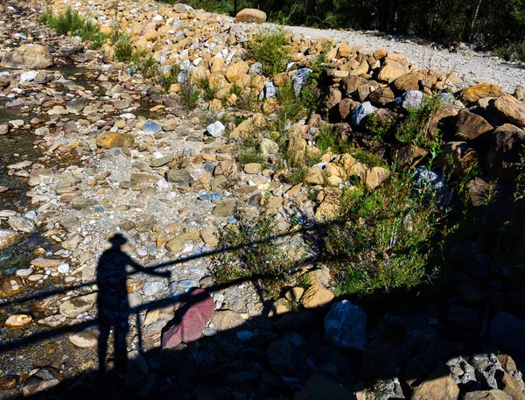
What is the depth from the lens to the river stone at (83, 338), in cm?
324.0
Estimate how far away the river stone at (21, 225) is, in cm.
436.7
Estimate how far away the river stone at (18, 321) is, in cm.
335.2
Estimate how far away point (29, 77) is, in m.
8.42
